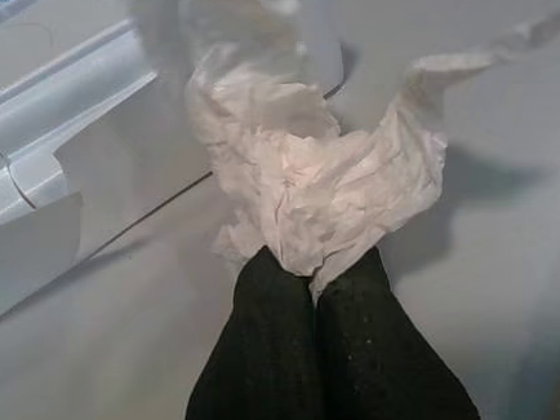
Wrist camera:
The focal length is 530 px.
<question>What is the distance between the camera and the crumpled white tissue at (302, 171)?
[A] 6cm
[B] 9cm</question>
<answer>B</answer>
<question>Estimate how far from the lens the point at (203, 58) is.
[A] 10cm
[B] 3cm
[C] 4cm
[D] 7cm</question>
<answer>A</answer>
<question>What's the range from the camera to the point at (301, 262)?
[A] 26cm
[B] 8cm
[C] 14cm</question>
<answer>B</answer>
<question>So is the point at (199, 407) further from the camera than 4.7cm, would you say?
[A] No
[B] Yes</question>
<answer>B</answer>
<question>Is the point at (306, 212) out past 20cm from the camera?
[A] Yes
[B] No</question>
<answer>B</answer>
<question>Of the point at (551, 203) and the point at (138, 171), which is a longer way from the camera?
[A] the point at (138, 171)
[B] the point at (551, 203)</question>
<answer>A</answer>
